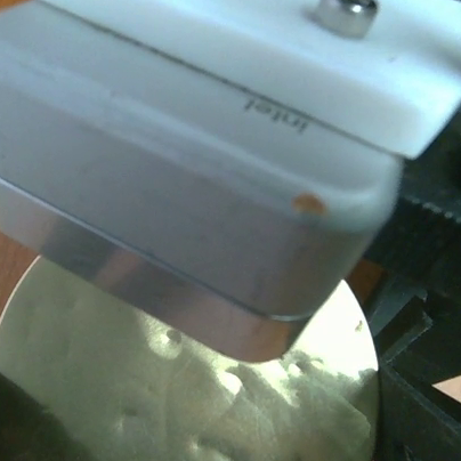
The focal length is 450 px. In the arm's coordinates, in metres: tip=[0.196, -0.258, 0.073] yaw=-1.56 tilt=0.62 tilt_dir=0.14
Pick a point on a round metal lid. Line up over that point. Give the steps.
Round metal lid: pixel (114, 411)
Spot straight below the gripper: (180, 397)
Gap right in the picture: about -0.012 m
Gap up in the picture: about -0.001 m
Picture right, in the arm's axes = (cos(yaw), sin(yaw)) = (cos(-1.56), sin(-1.56)) = (0.011, -1.000)
Picture up, in the arm's axes = (-sin(yaw), cos(yaw)) = (1.000, 0.011)
Move = gap right * picture right + gap up * picture up = -0.012 * (0.011, -1.000) + (-0.001) * (1.000, 0.011) = (-0.001, 0.012) m
Goal = tip + move = (0.196, -0.258) + (-0.001, 0.012) = (0.195, -0.246) m
Length of the move = sqrt((-0.001)^2 + 0.012^2) = 0.012 m
Lined up before the move (within 0.02 m)? 0.012 < 0.02, so yes
